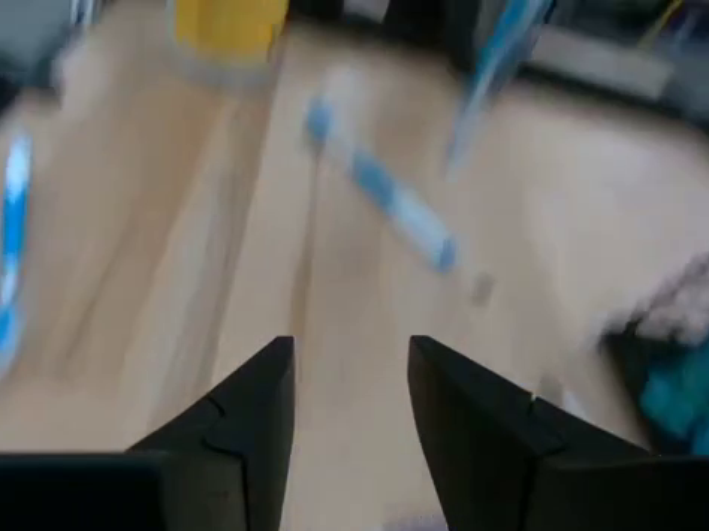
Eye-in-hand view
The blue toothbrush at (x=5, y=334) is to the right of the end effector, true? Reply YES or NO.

NO

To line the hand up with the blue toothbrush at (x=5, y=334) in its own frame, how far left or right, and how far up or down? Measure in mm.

153 millimeters left, then 52 millimeters down

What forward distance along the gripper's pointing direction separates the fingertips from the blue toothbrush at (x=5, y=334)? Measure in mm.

107 millimeters

